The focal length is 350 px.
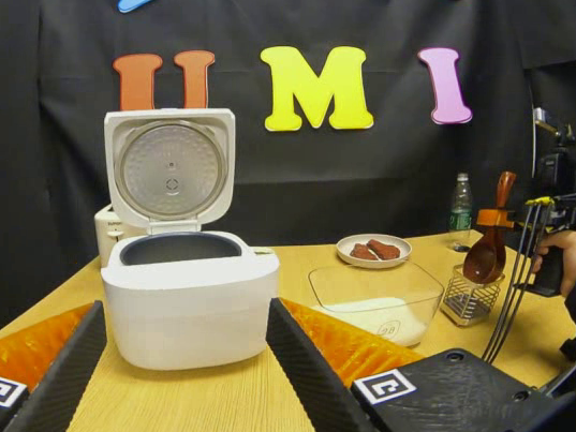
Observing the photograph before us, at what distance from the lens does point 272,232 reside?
3.353ft

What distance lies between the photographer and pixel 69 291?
0.586 m

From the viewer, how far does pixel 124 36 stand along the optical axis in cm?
81.3

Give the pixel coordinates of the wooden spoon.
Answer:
(487, 254)

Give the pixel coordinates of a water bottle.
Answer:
(460, 200)

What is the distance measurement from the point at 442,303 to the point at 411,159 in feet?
1.927

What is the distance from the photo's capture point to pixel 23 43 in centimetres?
63.7

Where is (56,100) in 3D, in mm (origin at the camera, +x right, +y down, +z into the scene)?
(-675, -375, 782)

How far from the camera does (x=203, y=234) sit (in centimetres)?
59.7

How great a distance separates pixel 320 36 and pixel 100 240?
885 millimetres

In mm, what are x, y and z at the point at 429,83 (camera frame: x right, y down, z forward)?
(481, -442, 958)

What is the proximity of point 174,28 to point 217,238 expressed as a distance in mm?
750

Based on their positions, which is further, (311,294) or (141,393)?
(311,294)

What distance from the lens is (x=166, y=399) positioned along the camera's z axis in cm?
35.3

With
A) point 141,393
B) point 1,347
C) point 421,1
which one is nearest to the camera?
point 1,347

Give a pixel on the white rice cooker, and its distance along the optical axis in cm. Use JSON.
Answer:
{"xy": [189, 302], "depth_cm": 36.9}

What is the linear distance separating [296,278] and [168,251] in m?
0.306

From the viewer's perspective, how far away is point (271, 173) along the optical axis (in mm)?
983

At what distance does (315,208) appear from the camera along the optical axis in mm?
1023

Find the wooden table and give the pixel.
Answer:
(197, 420)

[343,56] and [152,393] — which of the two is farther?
[343,56]

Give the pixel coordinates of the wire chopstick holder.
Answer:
[469,297]
